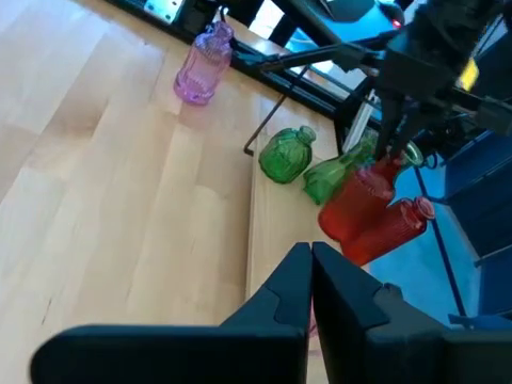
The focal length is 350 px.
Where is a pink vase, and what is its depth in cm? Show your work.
Position in the image: (207, 60)
Edges: (186, 102), (226, 24)
Span in pixels = sqrt((226 - 186)^2 + (102 - 24)^2) = 88 px
Real span: about 13.3 cm
Depth = focal length * real span / span in pixels = 350 * 13.3 / 88 = 52.9 cm
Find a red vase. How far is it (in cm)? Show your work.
Position in the image: (399, 227)
Edges: (381, 217), (397, 246)
Span in pixels = sqrt((397 - 381)^2 + (246 - 217)^2) = 33 px
Real span: about 4.5 cm
Depth = focal length * real span / span in pixels = 350 * 4.5 / 33 = 47.7 cm
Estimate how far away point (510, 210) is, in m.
2.41
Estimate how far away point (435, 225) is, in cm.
254.6
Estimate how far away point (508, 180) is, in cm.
248.2
